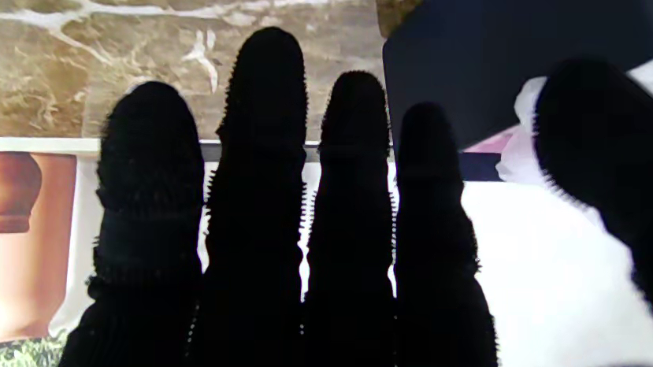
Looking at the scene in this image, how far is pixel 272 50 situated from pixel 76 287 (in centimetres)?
38.3

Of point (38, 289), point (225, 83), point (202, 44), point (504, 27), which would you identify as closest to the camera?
point (504, 27)

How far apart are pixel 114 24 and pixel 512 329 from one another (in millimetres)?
489

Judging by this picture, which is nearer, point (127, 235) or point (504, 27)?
point (127, 235)

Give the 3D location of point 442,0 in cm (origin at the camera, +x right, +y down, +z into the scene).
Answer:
(5.0, -7.8, 17.6)

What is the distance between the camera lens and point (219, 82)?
10.47 inches

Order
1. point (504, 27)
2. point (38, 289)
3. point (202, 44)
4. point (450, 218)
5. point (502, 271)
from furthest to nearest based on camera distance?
point (502, 271)
point (38, 289)
point (202, 44)
point (504, 27)
point (450, 218)

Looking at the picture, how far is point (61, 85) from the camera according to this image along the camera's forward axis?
258 mm

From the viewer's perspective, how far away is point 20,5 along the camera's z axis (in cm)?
18.3

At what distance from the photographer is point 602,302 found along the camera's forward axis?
524 millimetres

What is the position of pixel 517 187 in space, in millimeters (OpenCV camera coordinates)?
(242, 4, 539)

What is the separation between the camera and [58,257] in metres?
0.394

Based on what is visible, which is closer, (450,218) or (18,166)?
(450,218)

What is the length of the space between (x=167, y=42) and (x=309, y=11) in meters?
0.077

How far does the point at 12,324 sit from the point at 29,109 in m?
0.196

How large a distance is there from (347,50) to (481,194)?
0.351 metres

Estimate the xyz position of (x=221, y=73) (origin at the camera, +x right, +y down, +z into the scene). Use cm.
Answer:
(-6.3, -6.7, 25.6)

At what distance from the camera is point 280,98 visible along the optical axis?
0.090m

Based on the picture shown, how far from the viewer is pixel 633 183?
0.064 m

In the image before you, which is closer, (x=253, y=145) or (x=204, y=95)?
(x=253, y=145)

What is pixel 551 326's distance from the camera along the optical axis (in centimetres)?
50.4

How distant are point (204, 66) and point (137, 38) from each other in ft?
0.133

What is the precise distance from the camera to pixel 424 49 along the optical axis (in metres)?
0.191
